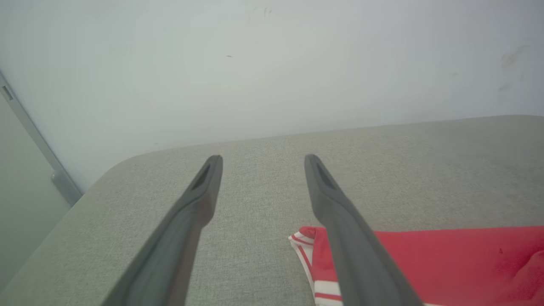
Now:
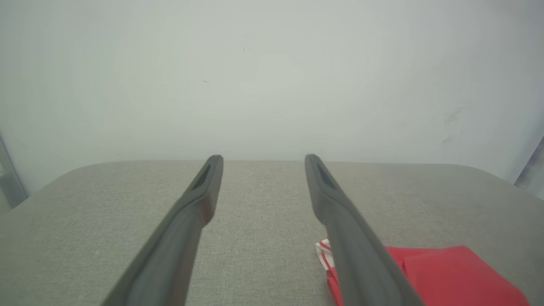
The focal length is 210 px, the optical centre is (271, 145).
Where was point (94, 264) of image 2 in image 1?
hidden
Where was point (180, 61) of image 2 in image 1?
[199, 37]
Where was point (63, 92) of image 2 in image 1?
[91, 89]
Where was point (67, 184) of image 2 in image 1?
[114, 179]
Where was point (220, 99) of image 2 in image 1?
[245, 73]
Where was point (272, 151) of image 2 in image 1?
[305, 122]
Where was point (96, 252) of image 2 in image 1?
hidden
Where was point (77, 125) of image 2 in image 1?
[111, 120]
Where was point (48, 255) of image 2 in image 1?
[111, 253]
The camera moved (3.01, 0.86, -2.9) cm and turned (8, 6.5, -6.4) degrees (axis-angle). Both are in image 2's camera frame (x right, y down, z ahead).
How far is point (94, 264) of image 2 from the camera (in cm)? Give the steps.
Same point in image 1: hidden, so can't triangulate
Depth by eye ~ 22.8 cm
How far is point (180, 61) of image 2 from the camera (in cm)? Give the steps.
Same point in image 1: (199, 37)
Lens distortion: small
Without the rotation = (199, 37) rotated by (-8, -6.5, 6.4) degrees = (188, 60)
Disparity in x = 188 - 180 = 8 px, too small to triangulate
Depth by eye ~ 54.8 cm
